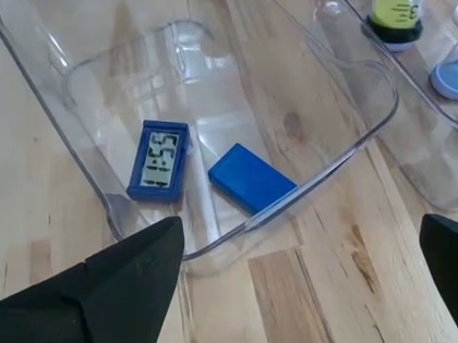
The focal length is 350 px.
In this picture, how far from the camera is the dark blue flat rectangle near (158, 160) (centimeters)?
26.2

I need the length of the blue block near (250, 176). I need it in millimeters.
52

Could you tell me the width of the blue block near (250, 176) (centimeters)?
3.6

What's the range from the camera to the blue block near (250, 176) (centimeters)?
25.9

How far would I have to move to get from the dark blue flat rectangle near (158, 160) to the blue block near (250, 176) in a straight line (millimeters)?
69

